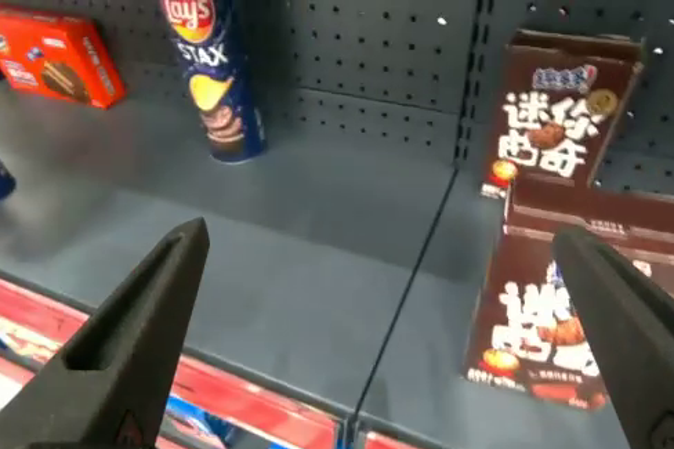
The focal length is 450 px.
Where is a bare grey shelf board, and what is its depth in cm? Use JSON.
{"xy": [318, 213], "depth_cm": 43.2}
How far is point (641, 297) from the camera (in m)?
0.10
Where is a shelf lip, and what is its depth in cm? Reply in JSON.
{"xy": [281, 419], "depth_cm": 32.7}
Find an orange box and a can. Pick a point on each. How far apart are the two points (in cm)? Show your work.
Orange box: at (44, 46), depth ≈ 54.6 cm
Can: at (202, 20), depth ≈ 37.5 cm
Gap in the image plane ≈ 26.1 cm
Depth gap = 54.6 − 37.5 = 17.1 cm
Straight-line distance = √(gap in the image plane² + depth gap²) = √(26.1² + 17.1²) = 31.2 cm
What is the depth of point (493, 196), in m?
0.43
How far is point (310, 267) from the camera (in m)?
0.39
